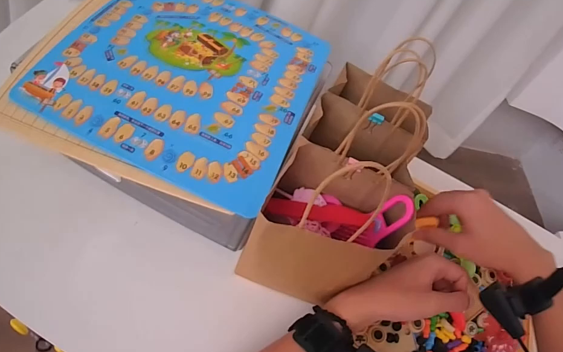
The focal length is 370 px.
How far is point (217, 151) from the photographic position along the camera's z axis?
32.8 centimetres

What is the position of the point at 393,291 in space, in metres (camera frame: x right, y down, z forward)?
(0.103, 0.109, 0.325)

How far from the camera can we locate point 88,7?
15.26 inches

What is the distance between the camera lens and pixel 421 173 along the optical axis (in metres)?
0.611

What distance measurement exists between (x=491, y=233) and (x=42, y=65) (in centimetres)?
51.1

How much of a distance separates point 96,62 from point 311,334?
338 mm

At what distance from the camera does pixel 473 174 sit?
1489 mm

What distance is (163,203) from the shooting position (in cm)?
39.2

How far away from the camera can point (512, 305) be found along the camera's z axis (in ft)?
1.075

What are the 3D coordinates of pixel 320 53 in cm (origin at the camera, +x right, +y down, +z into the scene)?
(4.6, -15.6, 45.4)

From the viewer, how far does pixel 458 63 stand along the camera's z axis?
84.7 cm

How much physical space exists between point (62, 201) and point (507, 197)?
1681 millimetres

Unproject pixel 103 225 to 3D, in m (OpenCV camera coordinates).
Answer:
(-0.211, 0.055, 0.400)

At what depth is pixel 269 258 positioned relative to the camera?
1.057 feet

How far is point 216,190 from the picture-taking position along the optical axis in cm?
30.8
